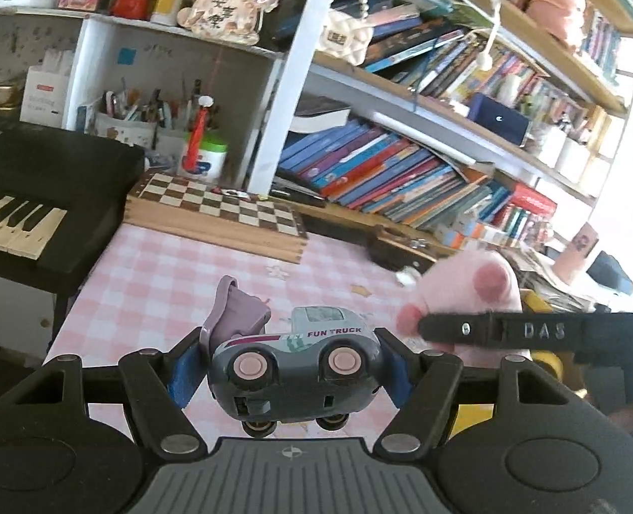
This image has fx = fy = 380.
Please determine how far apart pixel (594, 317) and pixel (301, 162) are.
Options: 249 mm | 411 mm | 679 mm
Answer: 679 mm
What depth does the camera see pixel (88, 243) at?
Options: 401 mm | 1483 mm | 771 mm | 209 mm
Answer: 401 mm
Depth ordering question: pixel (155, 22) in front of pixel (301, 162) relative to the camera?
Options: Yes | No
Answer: Yes
